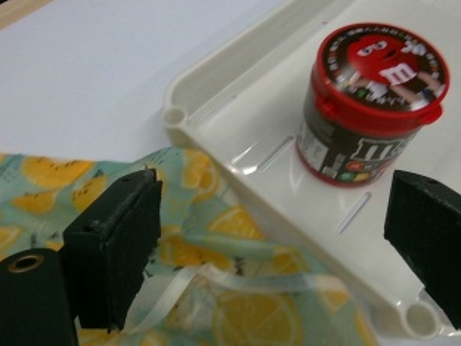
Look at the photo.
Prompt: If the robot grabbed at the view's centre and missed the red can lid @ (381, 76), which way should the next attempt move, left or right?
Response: right

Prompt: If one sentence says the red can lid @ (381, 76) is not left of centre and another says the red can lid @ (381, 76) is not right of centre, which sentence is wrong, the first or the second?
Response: the second

